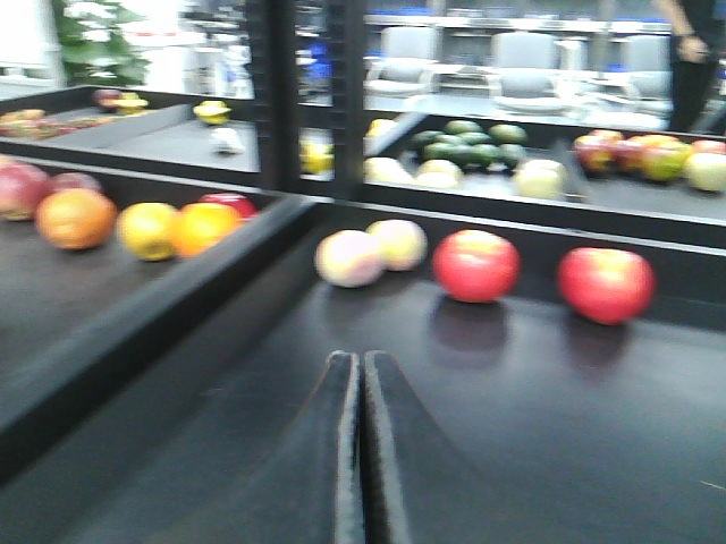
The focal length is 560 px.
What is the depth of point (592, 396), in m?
0.565
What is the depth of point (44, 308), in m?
0.692
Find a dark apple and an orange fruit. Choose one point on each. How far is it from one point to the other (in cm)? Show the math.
Dark apple: at (606, 283), depth ≈ 65.9 cm
Orange fruit: at (74, 218), depth ≈ 81.9 cm
Difference across the image ≈ 70.6 cm
Depth difference = 81.9 - 65.9 = 16.0 cm
Total distance = √(difference across the image² + depth difference²) = √(70.6² + 16.0²) = 72.4 cm
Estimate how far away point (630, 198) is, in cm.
114.6
